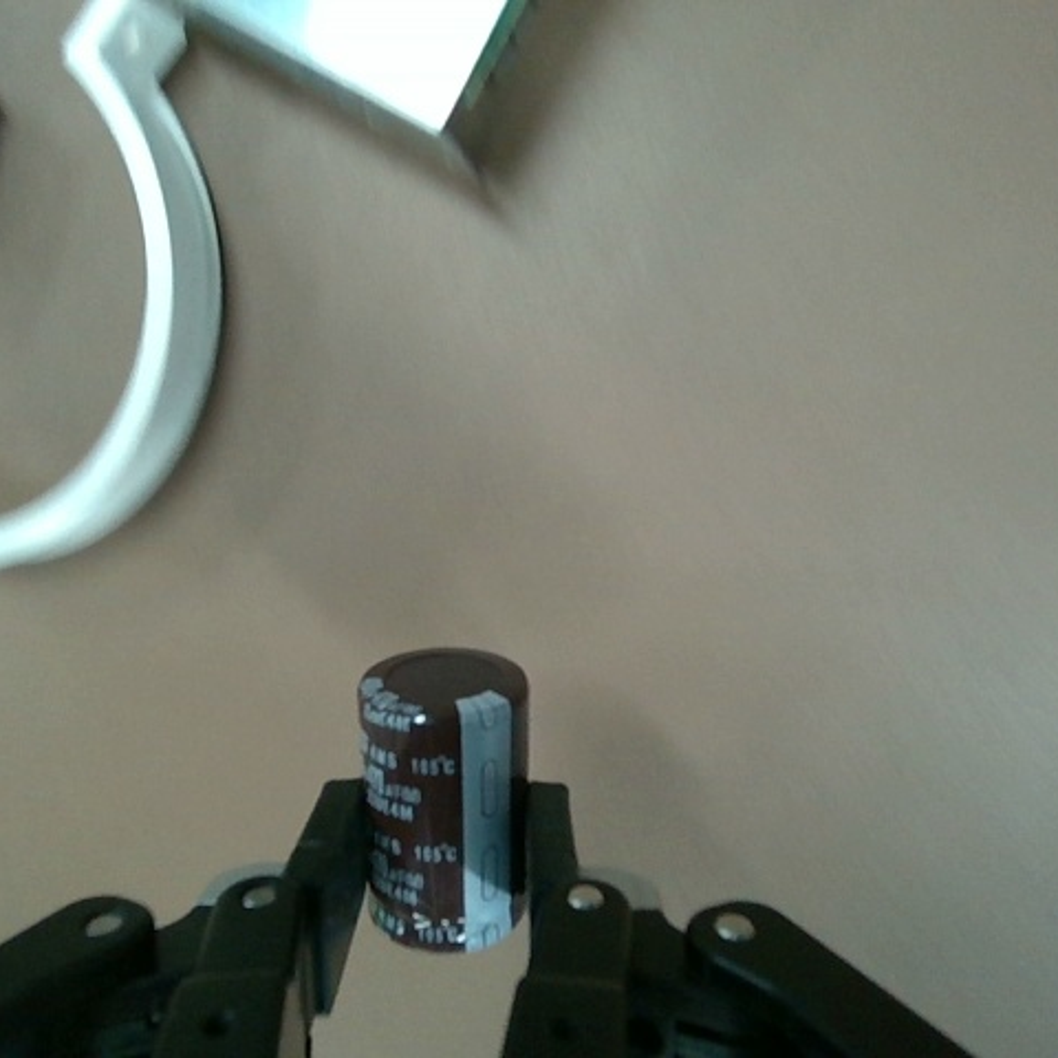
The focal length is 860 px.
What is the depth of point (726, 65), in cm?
20.6
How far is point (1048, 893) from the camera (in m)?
0.211
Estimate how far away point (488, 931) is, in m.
0.150
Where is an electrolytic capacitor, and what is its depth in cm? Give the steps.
Pixel: (437, 706)
Edges: (443, 651), (443, 951)
Span in pixels = 951 - 651 = 300 px
True span ≈ 5.2 cm
Distance = focal length · true span / span in pixels = 860 · 5.2 / 300 = 14.9 cm
